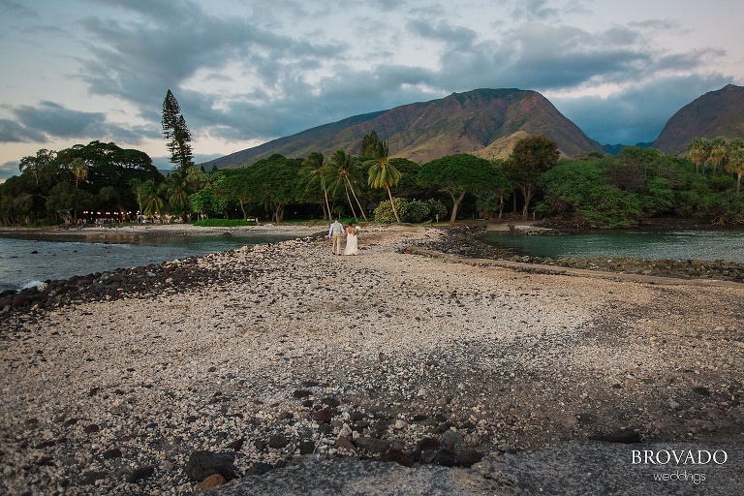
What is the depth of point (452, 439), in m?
4.09
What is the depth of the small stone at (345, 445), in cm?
398.0
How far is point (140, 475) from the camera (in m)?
3.56
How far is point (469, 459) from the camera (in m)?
3.72
